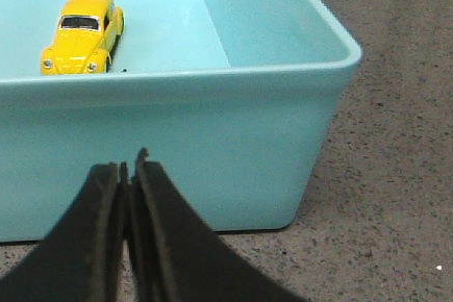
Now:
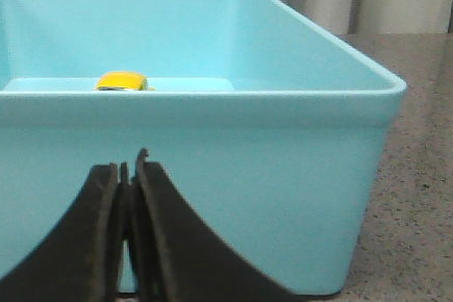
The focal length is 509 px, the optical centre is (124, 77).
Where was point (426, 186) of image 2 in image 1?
[380, 105]
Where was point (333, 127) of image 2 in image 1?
[288, 98]
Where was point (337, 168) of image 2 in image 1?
[291, 131]
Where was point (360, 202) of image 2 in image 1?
[311, 157]
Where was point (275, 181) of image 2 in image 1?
[232, 145]
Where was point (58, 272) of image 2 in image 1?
on the gripper
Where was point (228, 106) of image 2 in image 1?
[186, 86]
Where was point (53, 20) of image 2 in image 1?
out of view
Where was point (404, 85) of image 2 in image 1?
[360, 54]
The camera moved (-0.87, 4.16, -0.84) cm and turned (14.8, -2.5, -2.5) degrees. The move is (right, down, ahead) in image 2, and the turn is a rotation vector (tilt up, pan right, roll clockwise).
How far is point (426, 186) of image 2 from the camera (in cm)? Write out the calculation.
Same point in image 1: (380, 105)
Lens distortion: small
Corrected for the turn = (380, 105) rotated by (-14.8, 2.5, 2.5) degrees = (419, 257)
Disparity in y = 257 − 186 = 71 px
Pixels from centre = 257 − 77 = 180 px
Depth = (focal length × move down − pixels from centre × move ahead) / disparity = (509 × 4.16 − 180 × (-0.84)) / 71 = (2117.44 − (-151.2)) / 71 = 2268.64 / 71 = 32.0 cm
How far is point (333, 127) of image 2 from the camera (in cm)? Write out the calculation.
Same point in image 1: (288, 98)
Lens distortion: small
Corrected for the turn = (288, 98) rotated by (-14.8, 2.5, 2.5) degrees = (317, 244)
Disparity in y = 244 − 127 = 117 px
Pixels from centre = 244 − 77 = 167 px
Depth = (focal length × move down − pixels from centre × move ahead) / disparity = (509 × 4.16 − 167 × (-0.84)) / 117 = (2117.44 − (-140.28)) / 117 = 2257.72 / 117 = 19.3 cm
